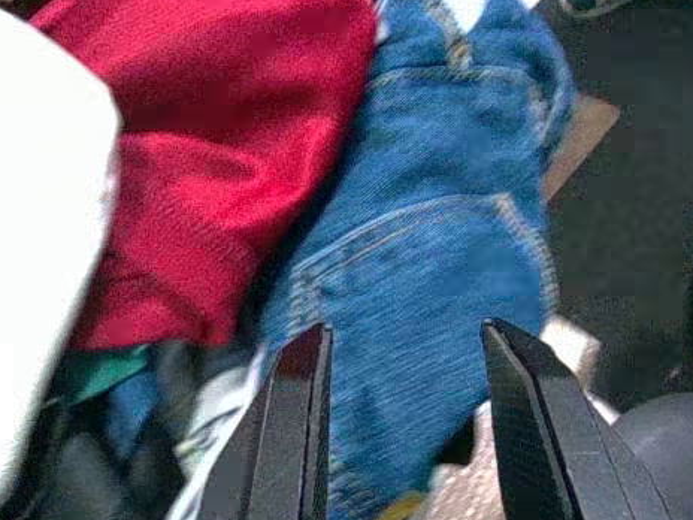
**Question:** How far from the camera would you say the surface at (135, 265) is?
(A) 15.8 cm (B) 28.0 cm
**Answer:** A

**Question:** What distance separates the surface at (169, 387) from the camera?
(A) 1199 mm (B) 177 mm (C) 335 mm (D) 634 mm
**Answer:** B

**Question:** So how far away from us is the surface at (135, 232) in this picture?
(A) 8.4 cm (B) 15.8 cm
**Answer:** B

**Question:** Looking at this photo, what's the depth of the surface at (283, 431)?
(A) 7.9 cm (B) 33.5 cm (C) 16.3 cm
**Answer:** A

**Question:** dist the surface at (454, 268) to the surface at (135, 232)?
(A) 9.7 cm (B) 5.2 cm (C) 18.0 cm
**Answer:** A

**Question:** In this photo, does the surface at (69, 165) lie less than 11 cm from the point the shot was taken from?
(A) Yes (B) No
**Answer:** B

